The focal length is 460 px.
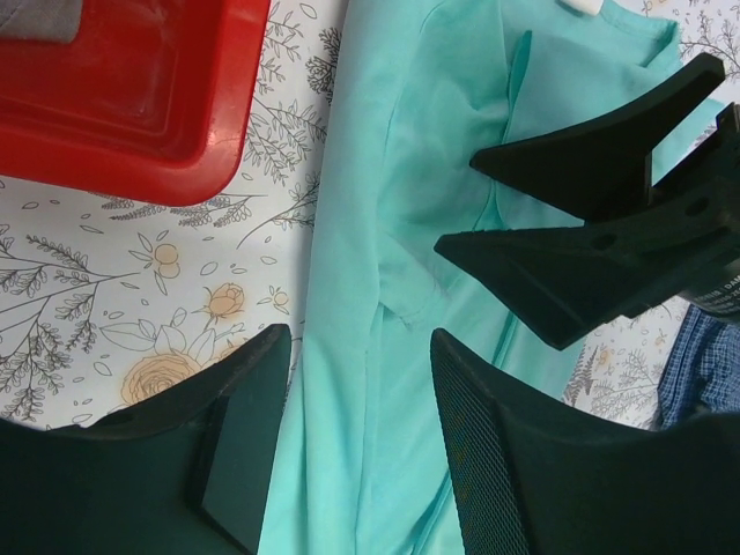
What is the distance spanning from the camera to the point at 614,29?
0.979ft

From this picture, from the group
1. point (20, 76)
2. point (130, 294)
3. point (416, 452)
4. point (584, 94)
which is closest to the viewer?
point (20, 76)

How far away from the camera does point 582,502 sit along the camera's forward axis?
5.3cm

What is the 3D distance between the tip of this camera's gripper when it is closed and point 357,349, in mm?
104

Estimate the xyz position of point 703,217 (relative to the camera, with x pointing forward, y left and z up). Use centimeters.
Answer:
(14.9, -11.4, 2.1)

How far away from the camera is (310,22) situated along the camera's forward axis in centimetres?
21.7

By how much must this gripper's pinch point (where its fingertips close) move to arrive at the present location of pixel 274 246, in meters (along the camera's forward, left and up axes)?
(0.092, 0.045, 0.036)

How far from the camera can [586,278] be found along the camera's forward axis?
0.195m

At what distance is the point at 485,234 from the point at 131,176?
0.151 m

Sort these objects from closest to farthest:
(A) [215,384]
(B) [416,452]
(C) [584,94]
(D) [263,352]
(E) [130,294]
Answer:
(A) [215,384] → (D) [263,352] → (E) [130,294] → (C) [584,94] → (B) [416,452]

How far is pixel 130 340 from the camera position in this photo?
223 mm

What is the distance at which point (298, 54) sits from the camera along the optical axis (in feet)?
0.718

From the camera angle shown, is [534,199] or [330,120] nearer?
[330,120]

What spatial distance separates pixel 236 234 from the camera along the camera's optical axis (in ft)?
0.757

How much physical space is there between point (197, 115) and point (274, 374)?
0.288ft

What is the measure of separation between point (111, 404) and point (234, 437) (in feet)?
0.575

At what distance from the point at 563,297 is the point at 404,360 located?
0.397 ft

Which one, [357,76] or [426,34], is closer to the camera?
[357,76]

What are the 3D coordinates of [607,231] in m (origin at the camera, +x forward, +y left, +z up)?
(0.181, -0.099, 0.020)

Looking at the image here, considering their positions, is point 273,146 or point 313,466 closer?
point 273,146

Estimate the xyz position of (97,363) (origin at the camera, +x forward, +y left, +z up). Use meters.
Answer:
(0.220, 0.129, -0.040)

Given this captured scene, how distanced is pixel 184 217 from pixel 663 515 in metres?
0.216

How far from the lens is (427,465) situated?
0.340 m

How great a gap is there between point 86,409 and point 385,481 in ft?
0.667

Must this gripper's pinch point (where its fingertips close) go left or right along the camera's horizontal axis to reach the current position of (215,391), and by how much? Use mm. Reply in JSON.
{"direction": "left", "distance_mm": 27}

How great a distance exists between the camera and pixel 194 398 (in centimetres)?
8.5

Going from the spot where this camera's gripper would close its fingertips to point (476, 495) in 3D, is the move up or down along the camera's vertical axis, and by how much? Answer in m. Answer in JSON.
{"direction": "down", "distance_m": 0.023}
